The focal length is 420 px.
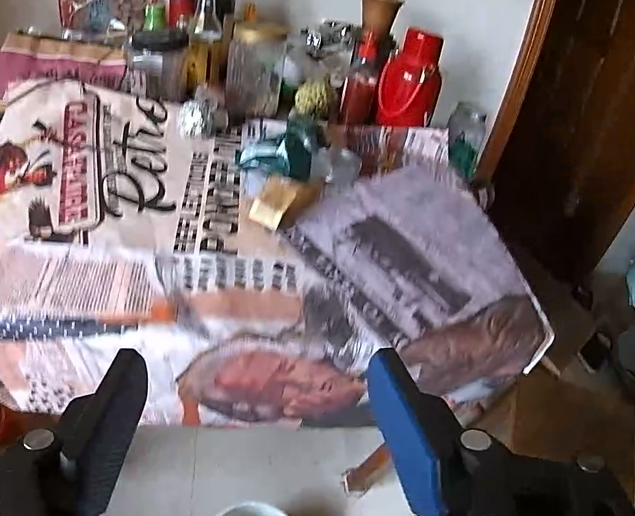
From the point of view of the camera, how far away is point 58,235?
1.350 feet

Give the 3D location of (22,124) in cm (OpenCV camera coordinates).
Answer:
(-43.5, -20.3, 49.2)

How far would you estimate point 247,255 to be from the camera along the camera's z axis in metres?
0.447

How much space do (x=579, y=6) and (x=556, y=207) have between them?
96.0cm

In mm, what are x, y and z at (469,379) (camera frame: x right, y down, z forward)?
(185, 144, 468)

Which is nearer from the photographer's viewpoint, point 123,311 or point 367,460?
point 123,311

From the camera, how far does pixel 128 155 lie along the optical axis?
547mm

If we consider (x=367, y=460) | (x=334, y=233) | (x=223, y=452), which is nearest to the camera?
(x=334, y=233)

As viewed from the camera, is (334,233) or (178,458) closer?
(334,233)

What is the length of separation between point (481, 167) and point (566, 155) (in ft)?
2.752

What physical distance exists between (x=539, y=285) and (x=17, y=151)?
3.682 feet

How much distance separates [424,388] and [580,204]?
1.654 m

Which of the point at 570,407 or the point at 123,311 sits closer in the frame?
the point at 123,311

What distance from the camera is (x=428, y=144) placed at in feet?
2.289

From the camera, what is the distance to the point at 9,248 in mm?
380

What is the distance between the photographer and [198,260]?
42.8cm

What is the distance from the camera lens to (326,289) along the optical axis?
0.433 meters

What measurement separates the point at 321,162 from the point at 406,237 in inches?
5.85

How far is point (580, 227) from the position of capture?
1.666 m

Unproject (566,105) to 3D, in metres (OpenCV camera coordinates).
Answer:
(1.176, -0.679, 1.604)

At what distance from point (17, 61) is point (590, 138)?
6.595 feet

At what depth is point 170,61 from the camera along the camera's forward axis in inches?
22.15

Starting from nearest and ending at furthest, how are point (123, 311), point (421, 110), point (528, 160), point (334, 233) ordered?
point (123, 311)
point (334, 233)
point (421, 110)
point (528, 160)
